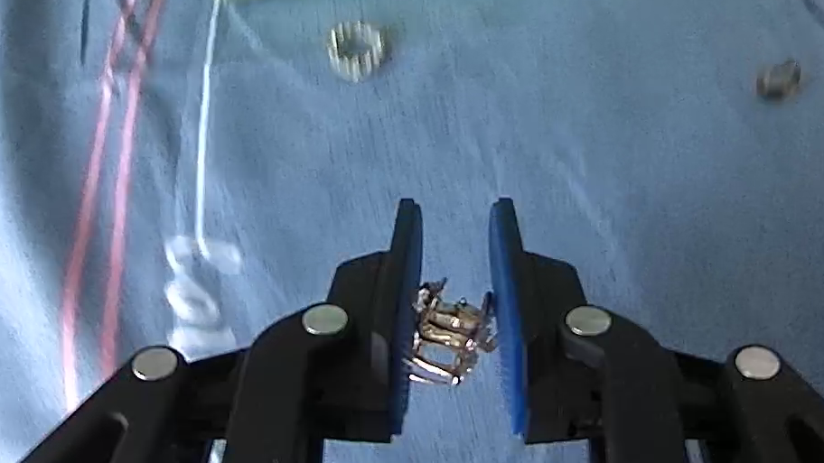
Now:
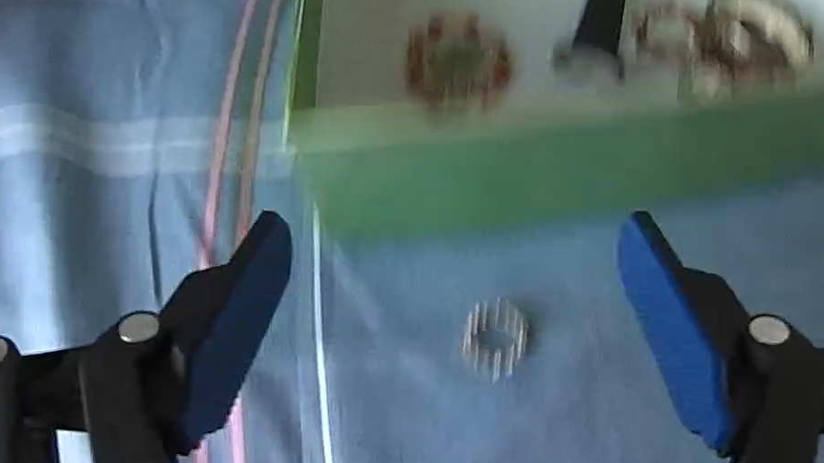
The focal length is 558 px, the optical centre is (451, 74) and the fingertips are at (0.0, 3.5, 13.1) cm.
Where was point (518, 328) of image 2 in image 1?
[376, 38]
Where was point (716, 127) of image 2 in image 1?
out of view
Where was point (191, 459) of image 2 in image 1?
[85, 171]
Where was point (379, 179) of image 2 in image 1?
out of view
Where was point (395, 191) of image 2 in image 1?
out of view
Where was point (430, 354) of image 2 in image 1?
[300, 68]
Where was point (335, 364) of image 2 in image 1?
[218, 78]
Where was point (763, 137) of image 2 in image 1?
out of view
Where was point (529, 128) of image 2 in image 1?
out of view
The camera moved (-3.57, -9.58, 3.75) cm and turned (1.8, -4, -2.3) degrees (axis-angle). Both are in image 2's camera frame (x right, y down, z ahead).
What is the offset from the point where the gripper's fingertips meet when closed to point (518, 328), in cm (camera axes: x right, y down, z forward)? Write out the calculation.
Match in image 1: (376, 38)
Lens distortion: too large to triangulate
Depth ≈ 18.1 cm
Right of the camera ≈ 2.4 cm
Down from the camera ≈ 9.0 cm
Offset = (right, down, depth) − fingertips = (2.4, 9.0, 18.1) − (0.0, 3.5, 13.1) = (2.4, 5.5, 5.0) cm
Between the fingers? no
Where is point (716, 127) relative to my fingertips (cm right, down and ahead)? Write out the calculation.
Match in image 1: out of view, so can't triangulate
Depth ≈ 17.1 cm
Right of the camera ≈ 8.9 cm
Down from the camera ≈ 1.8 cm
Offset = (right, down, depth) − fingertips = (8.9, 1.8, 17.1) − (0.0, 3.5, 13.1) = (8.9, -1.7, 4.0) cm
Between the fingers? no
